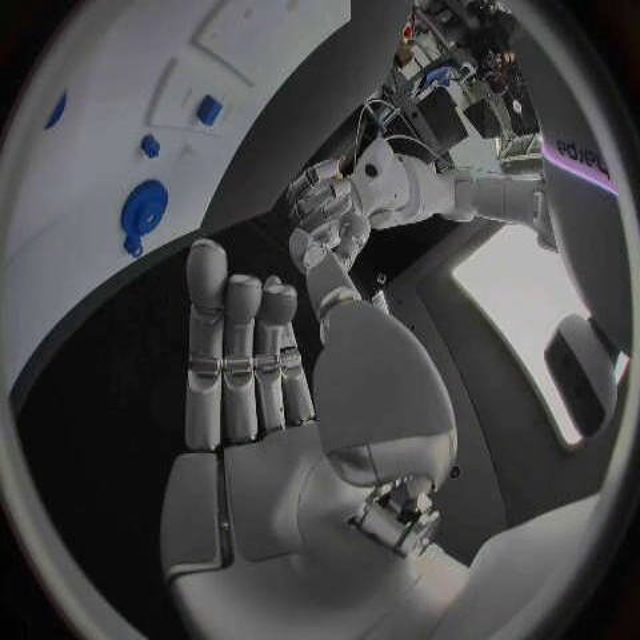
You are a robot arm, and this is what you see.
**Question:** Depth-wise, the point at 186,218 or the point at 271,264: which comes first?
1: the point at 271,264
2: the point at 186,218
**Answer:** 2: the point at 186,218

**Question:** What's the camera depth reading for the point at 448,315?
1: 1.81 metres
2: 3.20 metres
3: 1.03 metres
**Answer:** 1: 1.81 metres

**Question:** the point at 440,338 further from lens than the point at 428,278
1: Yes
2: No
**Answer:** 2: No

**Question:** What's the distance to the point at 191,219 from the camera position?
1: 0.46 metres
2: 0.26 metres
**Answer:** 2: 0.26 metres

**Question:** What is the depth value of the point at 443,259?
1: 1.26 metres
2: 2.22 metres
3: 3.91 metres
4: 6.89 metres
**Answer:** 2: 2.22 metres

